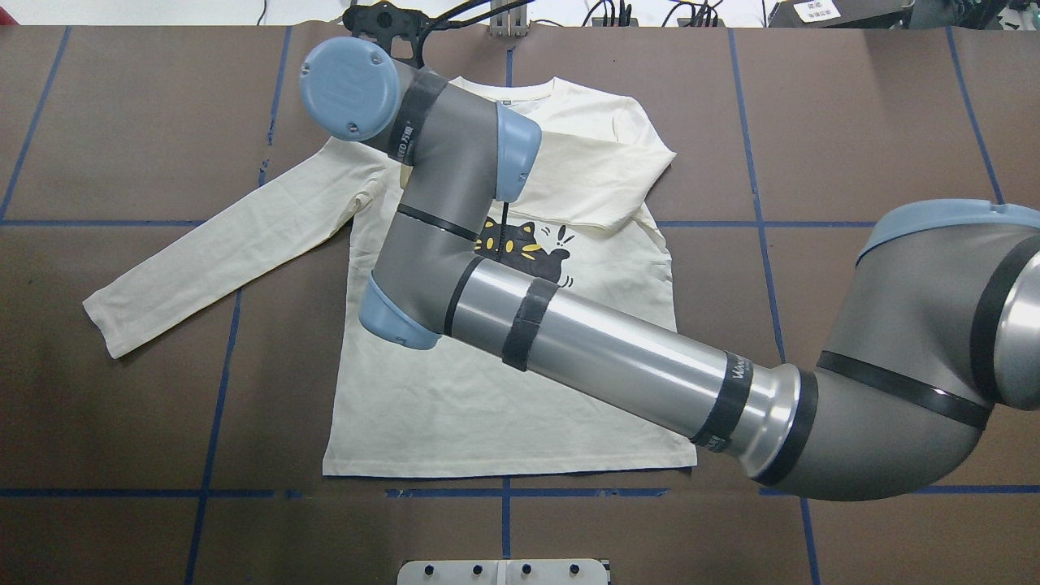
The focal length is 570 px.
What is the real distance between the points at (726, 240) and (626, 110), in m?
0.281
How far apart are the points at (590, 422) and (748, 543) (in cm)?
25.2
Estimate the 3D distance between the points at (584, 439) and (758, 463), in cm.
37.3
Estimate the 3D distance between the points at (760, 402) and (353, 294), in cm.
61.2
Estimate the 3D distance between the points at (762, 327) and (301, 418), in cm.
67.7
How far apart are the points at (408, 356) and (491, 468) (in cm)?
19.7
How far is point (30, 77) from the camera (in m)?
0.982
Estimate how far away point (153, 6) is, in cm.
119.0
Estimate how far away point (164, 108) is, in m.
0.974
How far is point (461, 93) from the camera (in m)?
0.470
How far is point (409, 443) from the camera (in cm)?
77.6
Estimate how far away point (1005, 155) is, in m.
0.950
